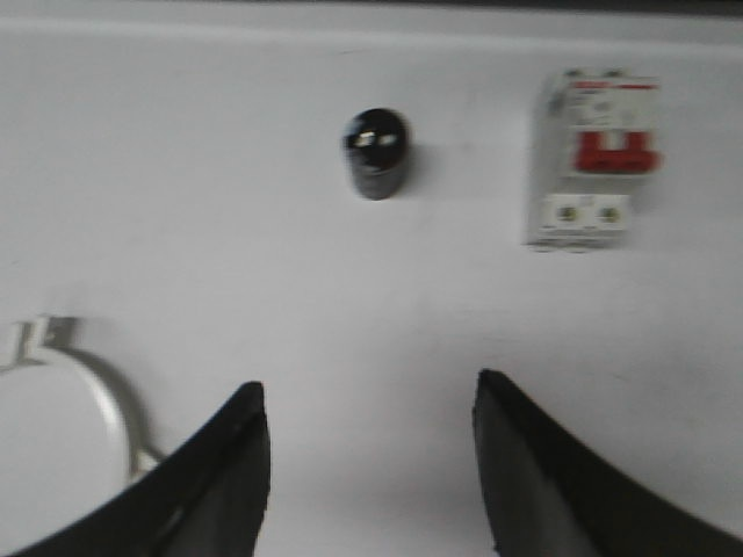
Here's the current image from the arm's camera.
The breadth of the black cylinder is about 28mm.
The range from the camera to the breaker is 231mm.
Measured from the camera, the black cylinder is 258mm away.
